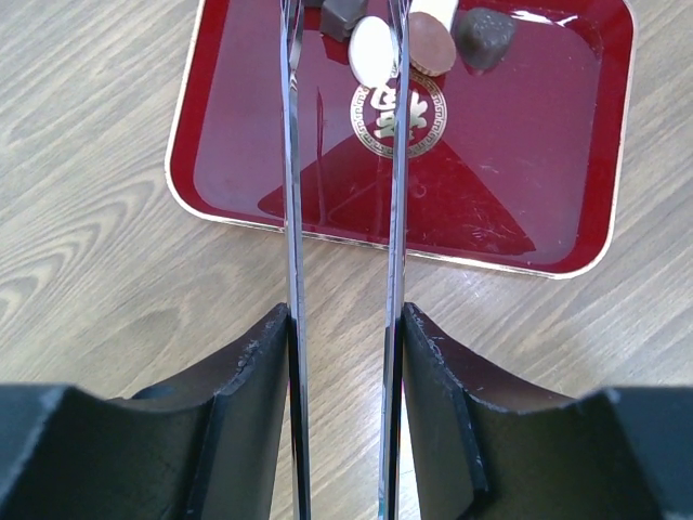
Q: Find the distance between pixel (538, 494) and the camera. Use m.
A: 0.05 m
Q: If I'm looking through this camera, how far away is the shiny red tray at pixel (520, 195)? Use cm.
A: 23 cm
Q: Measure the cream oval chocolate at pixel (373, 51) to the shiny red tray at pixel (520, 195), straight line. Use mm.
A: 111 mm
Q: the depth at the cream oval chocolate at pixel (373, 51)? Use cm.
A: 22 cm
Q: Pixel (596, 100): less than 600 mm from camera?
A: Yes
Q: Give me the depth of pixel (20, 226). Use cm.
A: 24 cm
